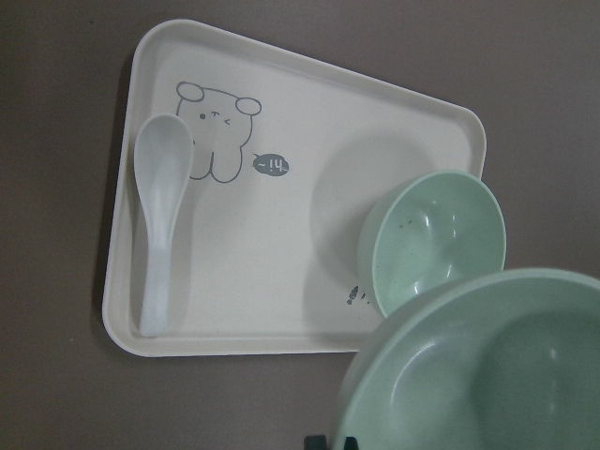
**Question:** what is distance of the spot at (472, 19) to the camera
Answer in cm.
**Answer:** 39.2 cm

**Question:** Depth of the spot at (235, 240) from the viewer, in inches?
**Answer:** 12.5 in

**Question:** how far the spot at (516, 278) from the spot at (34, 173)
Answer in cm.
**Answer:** 26.5 cm

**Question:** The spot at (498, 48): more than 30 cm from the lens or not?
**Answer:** yes

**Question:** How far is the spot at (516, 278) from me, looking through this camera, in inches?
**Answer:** 7.0 in

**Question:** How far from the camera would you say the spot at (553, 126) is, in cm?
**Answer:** 45.9 cm

